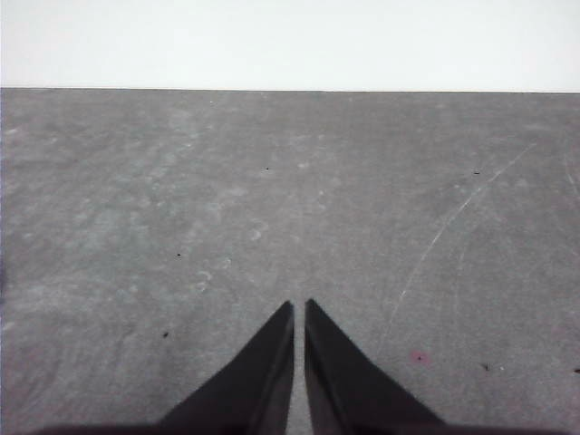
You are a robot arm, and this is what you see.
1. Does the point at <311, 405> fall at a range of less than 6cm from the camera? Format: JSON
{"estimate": false}
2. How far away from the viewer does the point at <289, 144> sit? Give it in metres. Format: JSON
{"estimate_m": 0.515}
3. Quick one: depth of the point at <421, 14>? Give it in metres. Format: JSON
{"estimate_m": 0.612}
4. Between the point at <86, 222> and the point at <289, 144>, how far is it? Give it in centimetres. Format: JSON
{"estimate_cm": 25.0}
